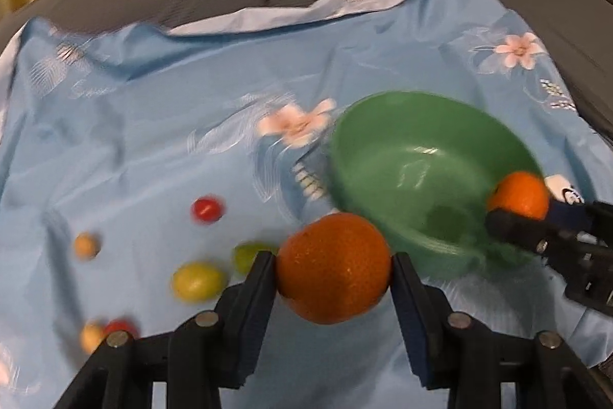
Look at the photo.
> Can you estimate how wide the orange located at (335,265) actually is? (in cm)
4.2 cm
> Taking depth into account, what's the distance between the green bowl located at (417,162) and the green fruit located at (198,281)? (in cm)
26.0 cm
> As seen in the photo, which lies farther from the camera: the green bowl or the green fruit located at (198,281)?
the green bowl
